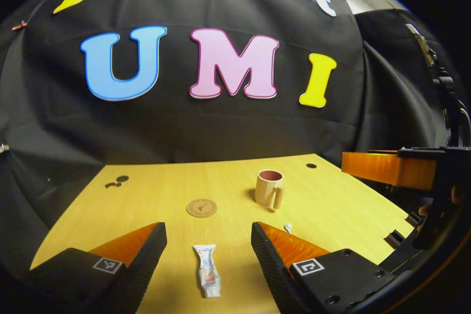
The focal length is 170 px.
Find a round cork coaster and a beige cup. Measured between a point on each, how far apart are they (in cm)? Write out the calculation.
Round cork coaster: pixel (201, 207), depth: about 49.9 cm
Beige cup: pixel (268, 189), depth: about 48.6 cm
Offset in the image plane: about 21.2 cm
Depth offset = 49.9 - 48.6 = 1.3 cm
Distance = sqrt(offset in the image plane^2 + depth offset^2) = sqrt(21.2^2 + 1.3^2) = 21.2 cm
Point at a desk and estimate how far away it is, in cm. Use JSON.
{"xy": [146, 204], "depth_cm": 49.7}
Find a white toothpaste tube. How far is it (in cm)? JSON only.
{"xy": [207, 277], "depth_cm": 24.9}
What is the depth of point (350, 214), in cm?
39.4
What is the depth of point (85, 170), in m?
0.672
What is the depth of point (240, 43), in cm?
55.4
